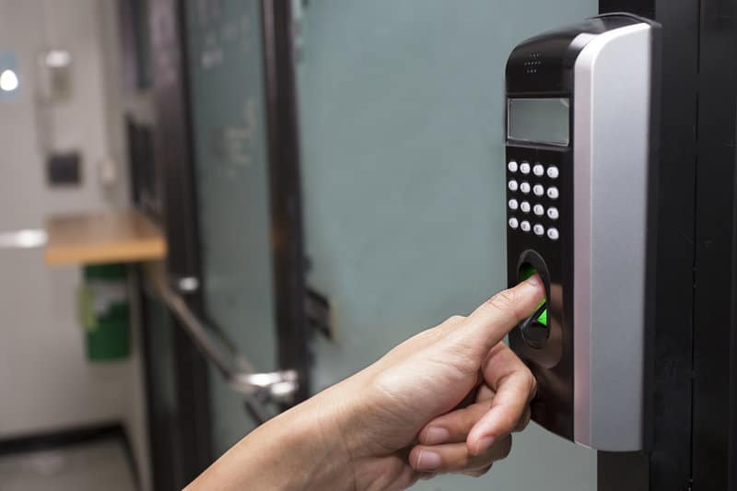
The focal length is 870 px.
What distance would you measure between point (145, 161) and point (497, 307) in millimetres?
2379

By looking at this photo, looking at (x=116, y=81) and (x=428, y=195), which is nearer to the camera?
(x=428, y=195)

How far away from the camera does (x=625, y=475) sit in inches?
20.1

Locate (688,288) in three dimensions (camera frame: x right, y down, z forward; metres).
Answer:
(0.18, 0.02, 0.48)

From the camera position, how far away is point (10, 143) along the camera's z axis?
3182 millimetres

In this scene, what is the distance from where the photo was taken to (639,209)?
0.45 meters

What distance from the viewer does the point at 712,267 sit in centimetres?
46

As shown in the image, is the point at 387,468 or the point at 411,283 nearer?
the point at 387,468

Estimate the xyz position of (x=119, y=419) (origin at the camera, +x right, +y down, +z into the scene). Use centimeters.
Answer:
(-99, 69, 346)

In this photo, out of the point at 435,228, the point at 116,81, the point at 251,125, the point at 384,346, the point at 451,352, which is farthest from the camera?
the point at 116,81

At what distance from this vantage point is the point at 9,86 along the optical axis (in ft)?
10.4

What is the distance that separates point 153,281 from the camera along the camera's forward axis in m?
2.54

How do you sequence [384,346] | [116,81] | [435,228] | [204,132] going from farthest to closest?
[116,81]
[204,132]
[384,346]
[435,228]

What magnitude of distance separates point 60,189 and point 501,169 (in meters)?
2.89

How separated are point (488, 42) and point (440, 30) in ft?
0.28

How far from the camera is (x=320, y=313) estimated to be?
3.92ft

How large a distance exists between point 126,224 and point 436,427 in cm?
232

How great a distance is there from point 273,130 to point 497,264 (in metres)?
0.62

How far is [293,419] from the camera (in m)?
0.62

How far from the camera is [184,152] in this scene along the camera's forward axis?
201 centimetres

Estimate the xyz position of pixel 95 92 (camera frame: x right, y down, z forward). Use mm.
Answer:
(-1032, -578, 3273)

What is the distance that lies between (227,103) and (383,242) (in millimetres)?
815

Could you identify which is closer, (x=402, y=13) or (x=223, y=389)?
(x=402, y=13)
